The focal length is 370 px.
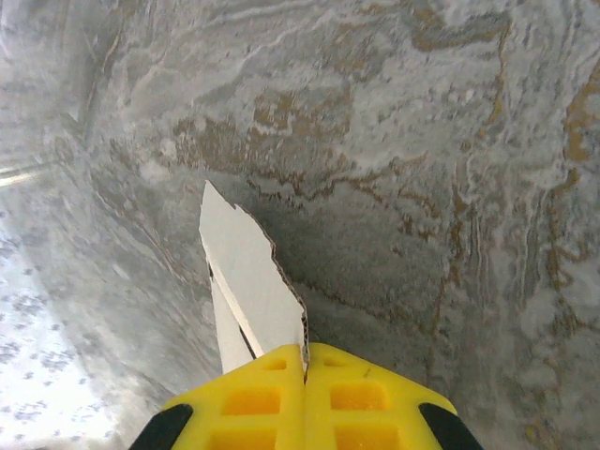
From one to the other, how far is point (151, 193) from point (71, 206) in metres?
0.195

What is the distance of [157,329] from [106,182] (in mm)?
140

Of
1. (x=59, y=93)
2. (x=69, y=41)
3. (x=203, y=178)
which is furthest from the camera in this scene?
(x=59, y=93)

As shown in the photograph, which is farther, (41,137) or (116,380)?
(116,380)

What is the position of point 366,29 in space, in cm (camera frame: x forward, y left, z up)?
(11.3, -2.0, 6.1)

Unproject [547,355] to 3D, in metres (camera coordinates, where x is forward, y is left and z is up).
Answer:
(0.110, -0.075, -0.040)

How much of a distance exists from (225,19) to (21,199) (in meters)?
0.550

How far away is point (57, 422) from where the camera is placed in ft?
2.180

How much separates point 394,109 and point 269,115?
0.057 meters

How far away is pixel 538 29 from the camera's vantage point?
0.281 feet

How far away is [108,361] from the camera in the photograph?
0.529 metres

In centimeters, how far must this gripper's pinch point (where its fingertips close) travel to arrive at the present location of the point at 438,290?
5.9

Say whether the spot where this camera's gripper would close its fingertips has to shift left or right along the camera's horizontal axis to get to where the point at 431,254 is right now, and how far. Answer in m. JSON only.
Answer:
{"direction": "right", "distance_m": 0.043}

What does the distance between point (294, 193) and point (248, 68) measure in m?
0.055

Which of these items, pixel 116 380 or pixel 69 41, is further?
pixel 116 380

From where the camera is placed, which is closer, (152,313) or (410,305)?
(410,305)

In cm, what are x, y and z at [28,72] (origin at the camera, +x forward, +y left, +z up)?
(32.8, 24.7, 13.8)

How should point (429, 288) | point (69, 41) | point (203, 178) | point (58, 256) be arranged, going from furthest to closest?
point (58, 256) → point (69, 41) → point (203, 178) → point (429, 288)

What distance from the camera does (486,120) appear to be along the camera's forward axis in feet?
0.326

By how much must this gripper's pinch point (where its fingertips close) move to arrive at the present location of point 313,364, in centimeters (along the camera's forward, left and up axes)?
(-1.4, -0.2, 0.5)

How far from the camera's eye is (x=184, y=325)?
291 millimetres

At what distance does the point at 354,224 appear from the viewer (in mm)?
142

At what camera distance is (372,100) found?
0.392ft

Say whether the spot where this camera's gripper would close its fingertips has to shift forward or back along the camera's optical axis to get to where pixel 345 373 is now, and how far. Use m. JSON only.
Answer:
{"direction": "back", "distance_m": 0.018}

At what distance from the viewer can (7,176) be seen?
0.544 m

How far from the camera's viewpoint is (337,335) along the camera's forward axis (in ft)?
0.562

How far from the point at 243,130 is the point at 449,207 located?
96 mm
